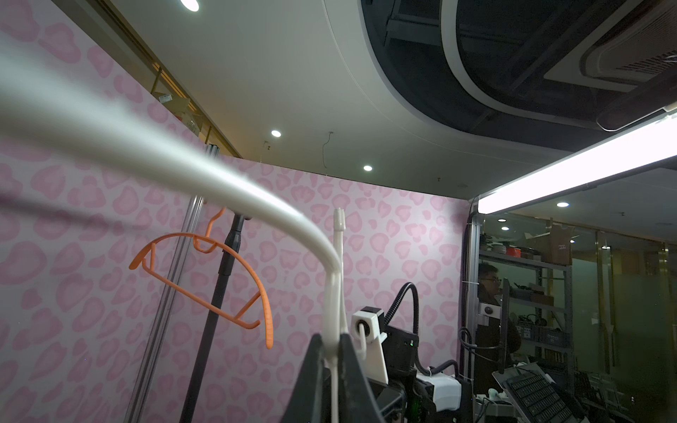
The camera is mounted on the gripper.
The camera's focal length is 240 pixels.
Of point (123, 123) and point (483, 47), the more remote from the camera is point (483, 47).
Of point (507, 107) and point (525, 389), the more remote from the camera is point (507, 107).
Of point (460, 49) and point (445, 328), the more remote from the camera is point (460, 49).
From where the picture was taken, point (236, 381) is about 0.780 metres away.
Between point (483, 47) and point (507, 107), the distance is 0.437 metres.
